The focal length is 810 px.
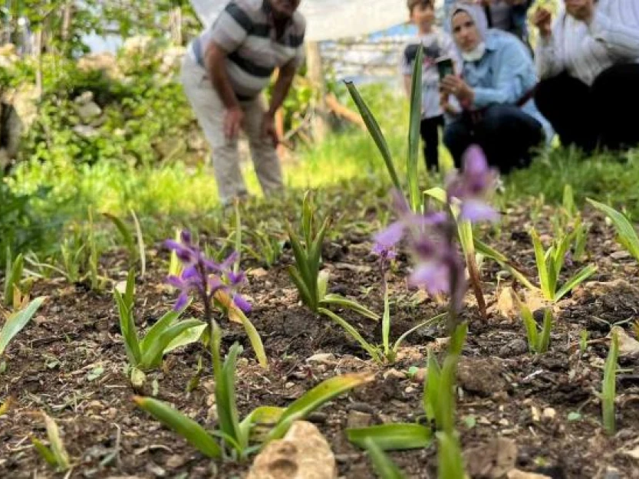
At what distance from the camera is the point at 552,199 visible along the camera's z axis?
3.35 metres

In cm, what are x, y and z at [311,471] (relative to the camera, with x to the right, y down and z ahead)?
(-1, 25, 88)

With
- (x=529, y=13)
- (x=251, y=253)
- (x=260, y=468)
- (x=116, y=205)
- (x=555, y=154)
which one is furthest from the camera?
(x=529, y=13)

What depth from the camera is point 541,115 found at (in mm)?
4805

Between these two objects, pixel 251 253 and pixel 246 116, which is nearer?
pixel 251 253

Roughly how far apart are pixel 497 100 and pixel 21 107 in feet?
15.2

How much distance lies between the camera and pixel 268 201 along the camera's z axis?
3.67 m

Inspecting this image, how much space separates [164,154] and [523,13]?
4013 millimetres

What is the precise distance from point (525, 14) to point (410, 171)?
12.7 ft

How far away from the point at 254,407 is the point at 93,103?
272 inches

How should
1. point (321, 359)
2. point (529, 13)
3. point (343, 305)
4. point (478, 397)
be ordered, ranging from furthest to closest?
1. point (529, 13)
2. point (343, 305)
3. point (321, 359)
4. point (478, 397)

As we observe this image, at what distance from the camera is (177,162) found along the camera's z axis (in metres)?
7.06

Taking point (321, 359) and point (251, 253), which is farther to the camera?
point (251, 253)

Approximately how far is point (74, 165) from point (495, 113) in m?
4.13

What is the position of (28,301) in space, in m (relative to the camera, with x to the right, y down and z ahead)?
(-0.69, 0.15, 1.89)

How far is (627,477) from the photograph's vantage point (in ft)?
2.96

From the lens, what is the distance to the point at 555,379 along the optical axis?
3.77 feet

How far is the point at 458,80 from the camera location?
4.06 m

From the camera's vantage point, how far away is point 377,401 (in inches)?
44.0

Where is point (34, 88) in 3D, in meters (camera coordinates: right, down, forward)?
(-2.59, -1.37, 7.26)

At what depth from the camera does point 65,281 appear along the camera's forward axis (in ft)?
7.30

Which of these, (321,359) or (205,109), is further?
(205,109)

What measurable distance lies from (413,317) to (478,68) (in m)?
3.22
